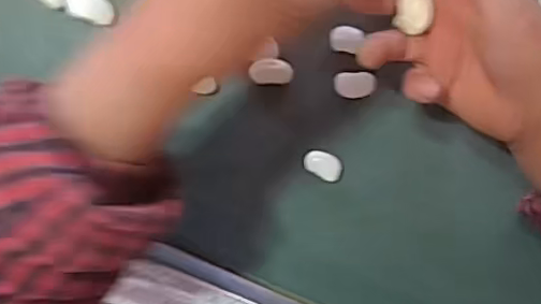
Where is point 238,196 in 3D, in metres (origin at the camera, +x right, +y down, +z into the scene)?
(-0.018, 0.030, 0.401)

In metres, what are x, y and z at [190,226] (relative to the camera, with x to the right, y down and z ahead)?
(-0.049, 0.049, 0.399)

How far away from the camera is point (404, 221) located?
401 mm

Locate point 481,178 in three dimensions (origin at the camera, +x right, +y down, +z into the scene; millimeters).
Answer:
(142, 18, 391)

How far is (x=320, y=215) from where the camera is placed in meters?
0.397

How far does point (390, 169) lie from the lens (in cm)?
39.6

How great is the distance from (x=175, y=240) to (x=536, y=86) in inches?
9.25

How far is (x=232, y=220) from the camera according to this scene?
1.312 feet

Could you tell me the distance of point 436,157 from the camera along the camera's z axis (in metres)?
0.394

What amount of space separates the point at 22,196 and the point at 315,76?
0.648ft

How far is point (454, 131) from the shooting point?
1.272ft

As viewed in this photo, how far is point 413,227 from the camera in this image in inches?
15.80

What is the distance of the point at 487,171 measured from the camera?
0.388 metres

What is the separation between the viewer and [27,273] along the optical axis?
0.267 metres
